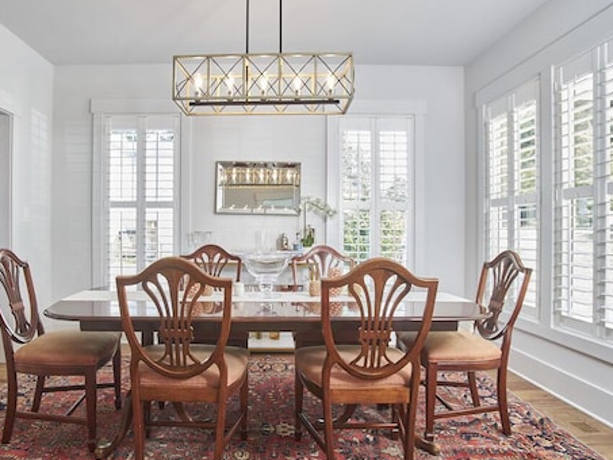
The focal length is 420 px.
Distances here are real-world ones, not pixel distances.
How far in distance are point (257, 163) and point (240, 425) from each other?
101 inches

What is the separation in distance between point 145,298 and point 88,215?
2238mm

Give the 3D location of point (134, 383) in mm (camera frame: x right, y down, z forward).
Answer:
(-721, 641, 1688)

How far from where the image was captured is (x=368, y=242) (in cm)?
426

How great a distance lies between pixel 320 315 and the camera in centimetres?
190

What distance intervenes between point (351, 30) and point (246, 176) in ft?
5.24

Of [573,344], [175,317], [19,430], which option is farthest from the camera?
[573,344]

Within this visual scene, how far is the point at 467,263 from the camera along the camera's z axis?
430 centimetres

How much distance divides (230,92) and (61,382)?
2315 mm

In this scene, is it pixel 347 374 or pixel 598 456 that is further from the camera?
pixel 598 456

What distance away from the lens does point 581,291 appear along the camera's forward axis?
2.85 metres

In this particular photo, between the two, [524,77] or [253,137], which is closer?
[524,77]

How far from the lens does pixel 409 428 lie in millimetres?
1749

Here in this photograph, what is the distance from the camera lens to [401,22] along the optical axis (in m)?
3.37

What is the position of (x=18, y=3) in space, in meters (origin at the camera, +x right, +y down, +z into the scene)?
(-2.10, -1.65, 2.82)

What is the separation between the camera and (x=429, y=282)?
167cm

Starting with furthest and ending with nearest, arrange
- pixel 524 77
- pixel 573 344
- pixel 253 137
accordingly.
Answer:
pixel 253 137
pixel 524 77
pixel 573 344

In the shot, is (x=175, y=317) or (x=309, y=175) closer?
(x=175, y=317)

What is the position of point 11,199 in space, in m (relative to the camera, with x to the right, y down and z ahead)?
(-2.45, -0.25, 3.23)

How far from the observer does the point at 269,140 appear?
163 inches

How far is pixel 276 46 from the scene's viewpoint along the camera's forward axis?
377 centimetres

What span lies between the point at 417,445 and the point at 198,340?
3.97ft

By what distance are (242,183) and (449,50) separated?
7.46 ft
